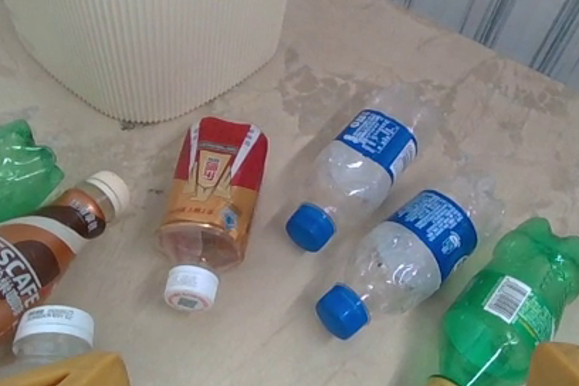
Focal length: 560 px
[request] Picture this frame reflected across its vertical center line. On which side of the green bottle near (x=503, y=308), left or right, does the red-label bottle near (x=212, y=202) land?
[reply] right
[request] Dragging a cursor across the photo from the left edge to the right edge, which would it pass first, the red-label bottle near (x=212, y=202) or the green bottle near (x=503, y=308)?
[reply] the red-label bottle
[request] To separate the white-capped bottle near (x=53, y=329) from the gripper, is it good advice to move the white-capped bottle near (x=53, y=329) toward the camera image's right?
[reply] no
